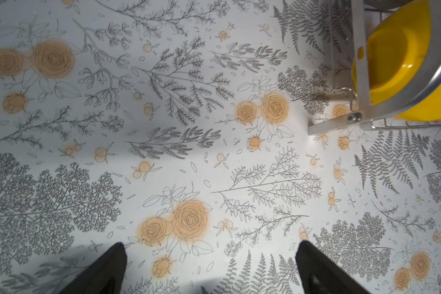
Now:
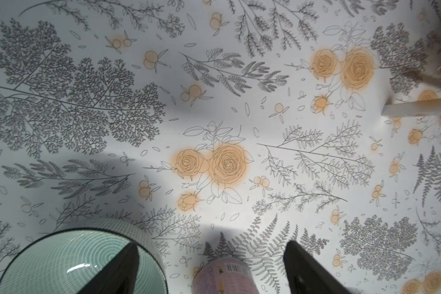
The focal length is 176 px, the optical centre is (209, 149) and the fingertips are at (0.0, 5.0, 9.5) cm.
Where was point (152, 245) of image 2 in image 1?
out of view
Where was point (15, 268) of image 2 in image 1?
out of view
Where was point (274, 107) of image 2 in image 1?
[216, 158]
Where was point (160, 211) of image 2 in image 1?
[137, 285]
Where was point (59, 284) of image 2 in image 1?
out of view
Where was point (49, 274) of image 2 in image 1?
out of view
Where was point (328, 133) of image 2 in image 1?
[270, 163]
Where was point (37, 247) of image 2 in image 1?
out of view
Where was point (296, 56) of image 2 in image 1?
[222, 113]
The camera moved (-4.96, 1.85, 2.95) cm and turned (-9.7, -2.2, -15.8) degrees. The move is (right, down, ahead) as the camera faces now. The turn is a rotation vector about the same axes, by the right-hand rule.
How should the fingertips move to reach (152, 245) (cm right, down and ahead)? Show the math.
Same point in image 1: out of view, so can't triangulate
Estimated depth ≈ 15.0 cm
Right of the camera ≈ -4.9 cm
Down from the camera ≈ 7.7 cm
Offset = (right, down, depth) − fingertips = (-4.9, 7.7, 15.0) − (0.0, 5.0, 9.5) = (-4.9, 2.7, 5.5) cm
Between the fingers? no
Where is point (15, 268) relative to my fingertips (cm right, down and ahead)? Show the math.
Same point in image 1: out of view, so can't triangulate
Estimated depth ≈ 11.8 cm
Right of the camera ≈ -13.1 cm
Down from the camera ≈ 7.5 cm
Offset = (right, down, depth) − fingertips = (-13.1, 7.5, 11.8) − (0.0, 5.0, 9.5) = (-13.1, 2.5, 2.3) cm
Between the fingers? no
